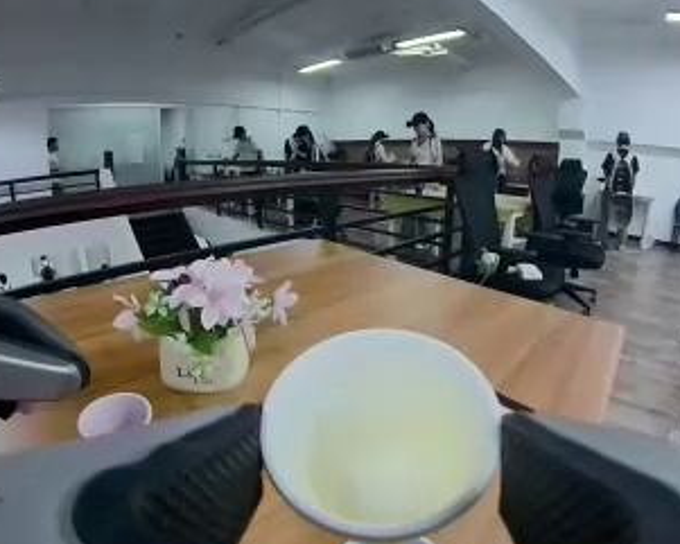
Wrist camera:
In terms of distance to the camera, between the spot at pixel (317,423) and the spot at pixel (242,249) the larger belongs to the spot at pixel (242,249).
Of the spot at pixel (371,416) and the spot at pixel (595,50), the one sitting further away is the spot at pixel (595,50).
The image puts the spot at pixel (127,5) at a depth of 3.73 m.
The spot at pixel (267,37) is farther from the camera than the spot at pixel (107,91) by 1.05 m.
